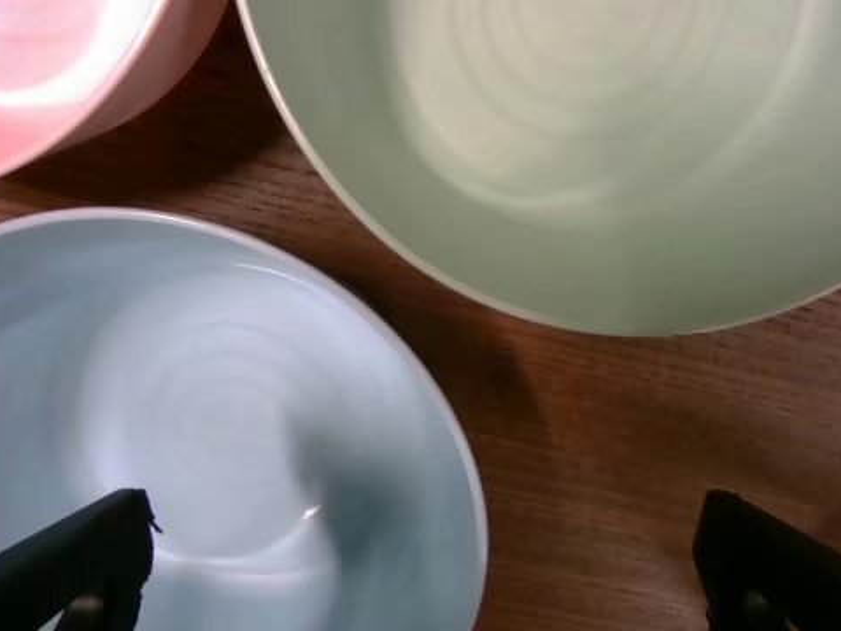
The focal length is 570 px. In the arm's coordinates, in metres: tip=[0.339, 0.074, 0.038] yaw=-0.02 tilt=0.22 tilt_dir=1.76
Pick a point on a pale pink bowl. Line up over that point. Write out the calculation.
Pale pink bowl: at (2, 77)
Going straight down, the gripper lands at: (427, 459)
Error right in the image ≈ -0.098 m
Error up in the image ≈ 0.076 m
Image right, in the arm's axes = (cos(yaw), sin(yaw)) = (cos(-0.02), sin(-0.02)) = (1.000, -0.020)
Image up, in the arm's axes = (-sin(yaw), cos(yaw)) = (0.020, 1.000)
Move = error right × image right + error up × image up = -0.098 × (1.000, -0.020) + 0.076 × (0.020, 1.000) = (-0.096, 0.078) m
Target = tip + move = (0.339, 0.074) + (-0.096, 0.078) = (0.243, 0.152) m
Distance to move = √((-0.096)² + 0.078²) = 0.124 m
Lined up to begin with (within 0.02 m)? 0.124 ≥ 0.02, so no
